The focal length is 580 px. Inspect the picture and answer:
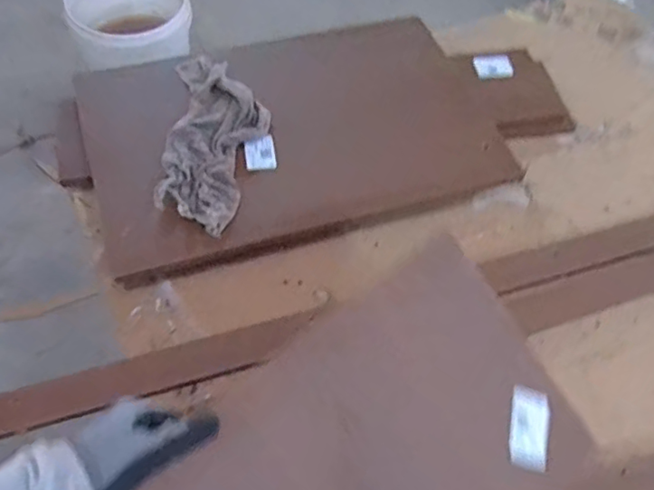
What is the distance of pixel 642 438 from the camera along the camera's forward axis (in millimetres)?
695

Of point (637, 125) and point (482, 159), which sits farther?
point (637, 125)

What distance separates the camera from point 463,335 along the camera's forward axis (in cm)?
55.7

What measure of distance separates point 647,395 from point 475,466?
31.8 cm

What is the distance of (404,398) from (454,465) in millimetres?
79

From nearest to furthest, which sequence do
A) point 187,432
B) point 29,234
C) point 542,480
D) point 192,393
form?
point 187,432 < point 542,480 < point 192,393 < point 29,234

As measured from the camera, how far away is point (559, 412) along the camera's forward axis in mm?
571

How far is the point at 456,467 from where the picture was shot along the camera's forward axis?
20.99 inches

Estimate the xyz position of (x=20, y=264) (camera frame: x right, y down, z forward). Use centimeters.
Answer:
(-71.9, 4.6, 132.6)

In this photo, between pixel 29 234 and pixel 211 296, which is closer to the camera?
pixel 211 296

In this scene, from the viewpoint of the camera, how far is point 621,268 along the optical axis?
2.648 feet

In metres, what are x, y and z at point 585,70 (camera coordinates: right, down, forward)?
(0.441, -0.296, 1.015)

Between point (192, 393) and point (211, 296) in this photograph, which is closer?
point (192, 393)

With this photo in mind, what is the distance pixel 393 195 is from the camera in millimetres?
783

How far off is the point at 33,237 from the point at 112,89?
755mm

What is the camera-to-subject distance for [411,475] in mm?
523

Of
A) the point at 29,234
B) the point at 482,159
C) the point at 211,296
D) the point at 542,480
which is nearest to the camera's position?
the point at 542,480

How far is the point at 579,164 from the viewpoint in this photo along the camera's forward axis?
2.955 feet

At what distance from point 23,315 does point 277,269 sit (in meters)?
0.773

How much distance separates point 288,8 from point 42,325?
1493 mm

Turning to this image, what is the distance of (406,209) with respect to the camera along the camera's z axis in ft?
2.617

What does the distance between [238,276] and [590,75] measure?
2.300ft

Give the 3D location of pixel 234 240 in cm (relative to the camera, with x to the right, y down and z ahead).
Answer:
(-11.6, -0.5, 71.9)
